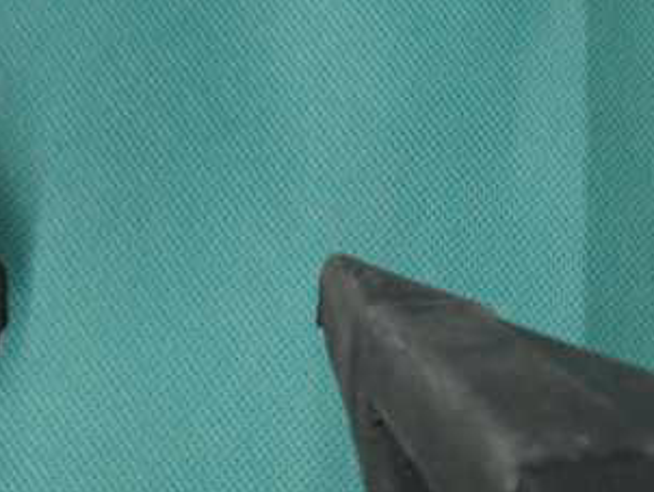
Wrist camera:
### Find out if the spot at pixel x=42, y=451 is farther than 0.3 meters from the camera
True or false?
False.

